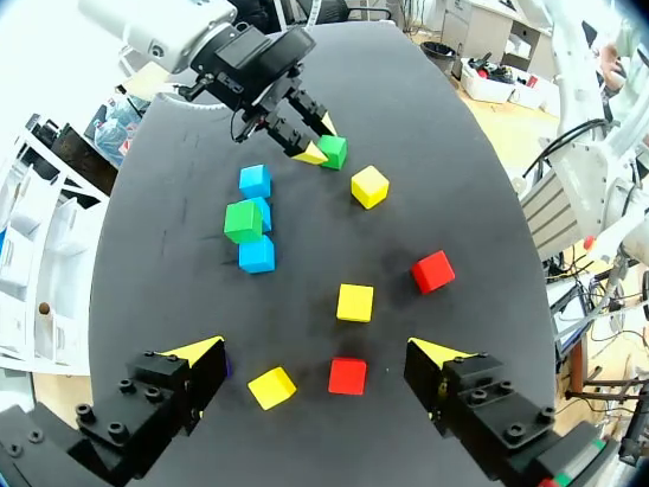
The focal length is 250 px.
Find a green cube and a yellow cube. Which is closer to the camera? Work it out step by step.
Green cube: pixel (244, 215), depth ≈ 22.8 cm
Yellow cube: pixel (370, 186), depth ≈ 25.1 cm
Comparison: 22.8 < 25.1
Answer: green cube
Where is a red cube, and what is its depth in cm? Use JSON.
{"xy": [434, 271], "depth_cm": 21.3}
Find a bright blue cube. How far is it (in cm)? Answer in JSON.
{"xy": [257, 254], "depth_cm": 24.4}
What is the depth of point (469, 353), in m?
0.21
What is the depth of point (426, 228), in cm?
25.9
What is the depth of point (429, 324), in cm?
22.5
